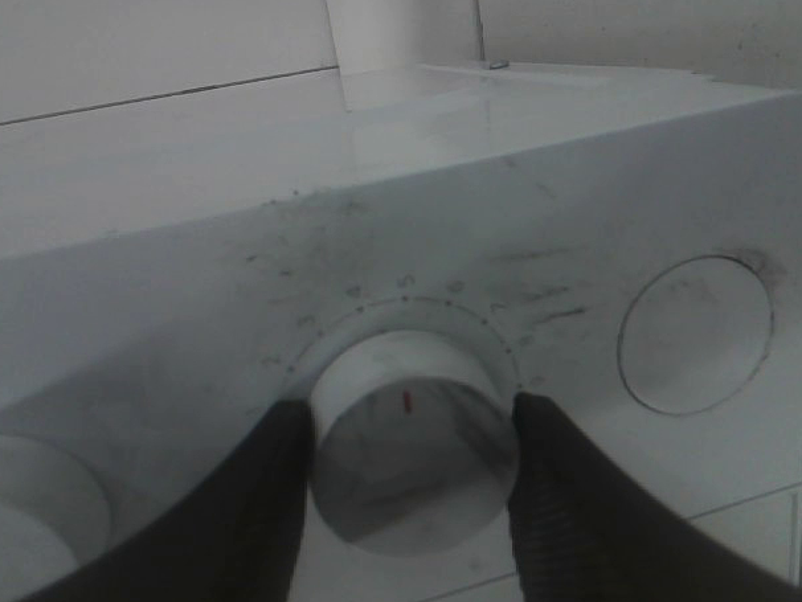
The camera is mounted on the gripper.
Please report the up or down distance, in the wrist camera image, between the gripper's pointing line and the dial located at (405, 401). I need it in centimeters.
1.4 cm up
